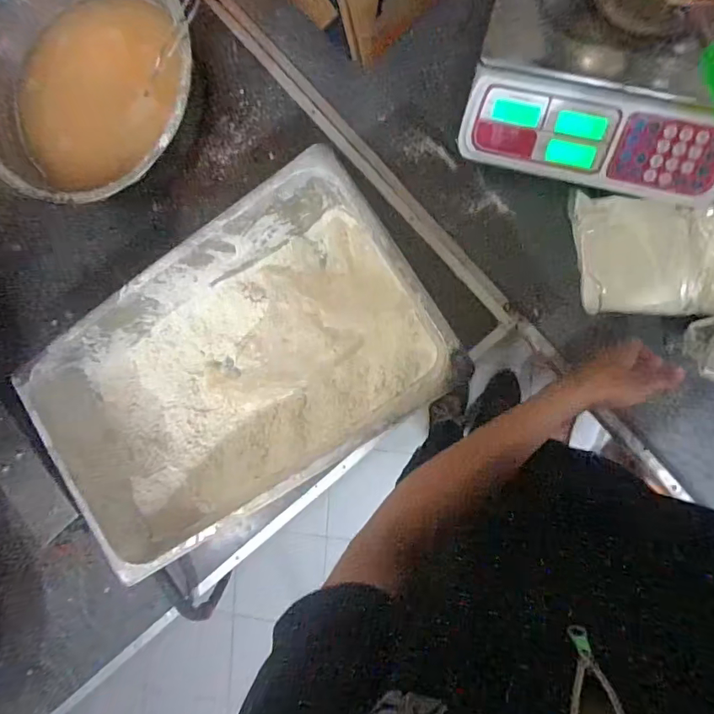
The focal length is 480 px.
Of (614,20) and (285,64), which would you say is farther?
(285,64)

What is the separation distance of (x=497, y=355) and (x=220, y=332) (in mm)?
417

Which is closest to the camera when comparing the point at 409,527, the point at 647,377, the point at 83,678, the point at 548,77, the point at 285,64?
the point at 409,527

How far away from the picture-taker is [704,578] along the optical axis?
336 millimetres

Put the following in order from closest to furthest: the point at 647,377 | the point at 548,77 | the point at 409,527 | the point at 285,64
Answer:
the point at 409,527 → the point at 647,377 → the point at 548,77 → the point at 285,64

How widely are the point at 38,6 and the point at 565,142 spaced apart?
2.291 ft

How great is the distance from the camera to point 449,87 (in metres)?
0.65

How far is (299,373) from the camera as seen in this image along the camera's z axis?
69.0cm

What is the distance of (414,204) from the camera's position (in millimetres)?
683

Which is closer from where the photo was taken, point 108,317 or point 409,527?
point 409,527

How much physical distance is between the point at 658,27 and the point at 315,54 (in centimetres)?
42.2

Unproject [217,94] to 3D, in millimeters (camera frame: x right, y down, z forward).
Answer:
(-206, -388, 705)

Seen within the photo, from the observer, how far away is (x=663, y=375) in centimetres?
49.4

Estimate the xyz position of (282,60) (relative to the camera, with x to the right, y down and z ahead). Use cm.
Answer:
(-10.9, -43.6, 69.8)

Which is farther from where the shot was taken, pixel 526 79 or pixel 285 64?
pixel 285 64

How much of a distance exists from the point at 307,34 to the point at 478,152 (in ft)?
0.99

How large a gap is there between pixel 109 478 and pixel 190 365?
194mm

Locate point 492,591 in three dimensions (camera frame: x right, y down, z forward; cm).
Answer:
(11.7, 20.2, 41.3)

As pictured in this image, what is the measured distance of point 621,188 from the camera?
0.59 meters

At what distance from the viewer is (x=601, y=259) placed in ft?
2.00

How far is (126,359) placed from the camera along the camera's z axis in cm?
73.7

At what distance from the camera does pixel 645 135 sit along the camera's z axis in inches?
22.10

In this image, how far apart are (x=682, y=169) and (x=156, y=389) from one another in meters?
0.78
